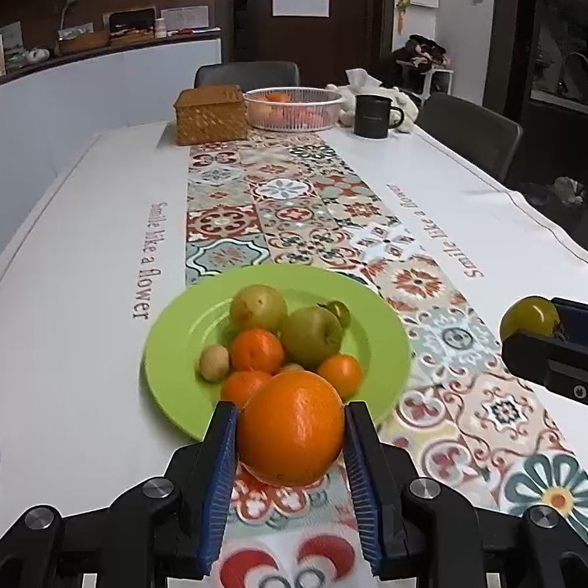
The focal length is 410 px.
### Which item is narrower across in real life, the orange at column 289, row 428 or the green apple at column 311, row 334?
the orange

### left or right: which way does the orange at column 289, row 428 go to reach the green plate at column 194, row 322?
left

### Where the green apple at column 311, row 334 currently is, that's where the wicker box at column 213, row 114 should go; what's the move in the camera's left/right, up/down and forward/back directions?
184 mm to the right; 444 mm down; 493 mm back

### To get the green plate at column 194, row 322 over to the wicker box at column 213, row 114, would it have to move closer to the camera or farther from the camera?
farther

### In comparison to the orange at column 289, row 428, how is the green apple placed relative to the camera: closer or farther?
farther

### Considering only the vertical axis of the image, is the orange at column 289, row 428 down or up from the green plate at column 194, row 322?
down

